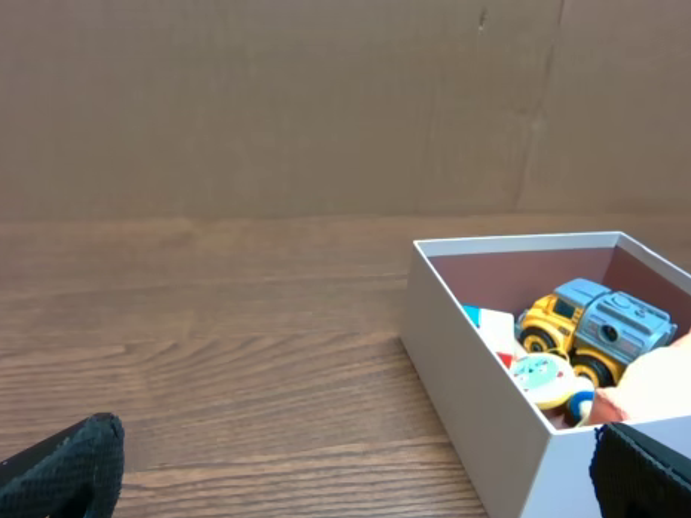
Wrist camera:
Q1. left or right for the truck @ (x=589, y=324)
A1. right

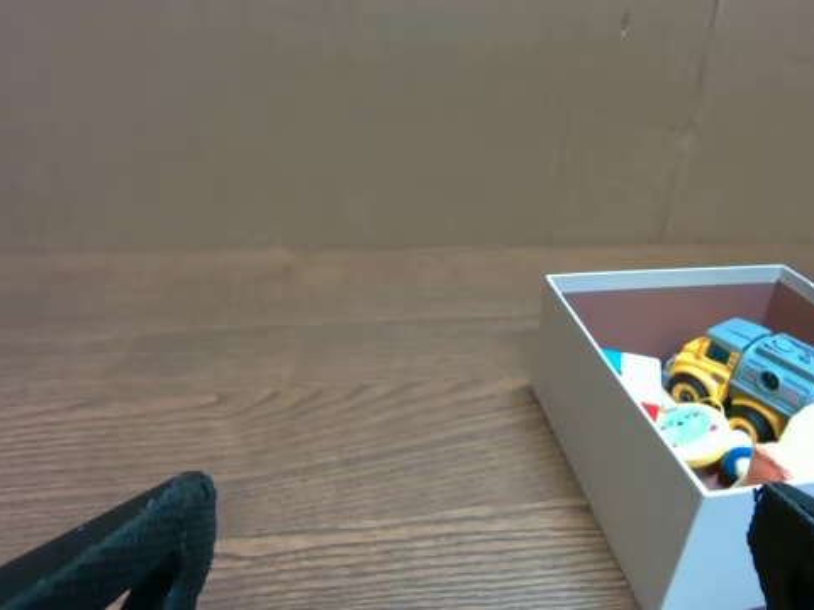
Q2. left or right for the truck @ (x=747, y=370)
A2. right

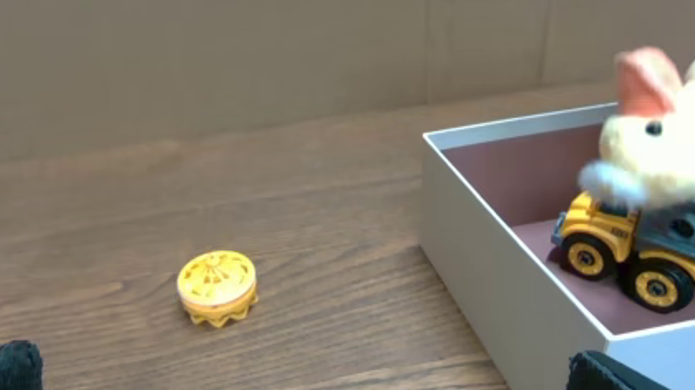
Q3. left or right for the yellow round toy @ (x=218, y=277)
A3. left

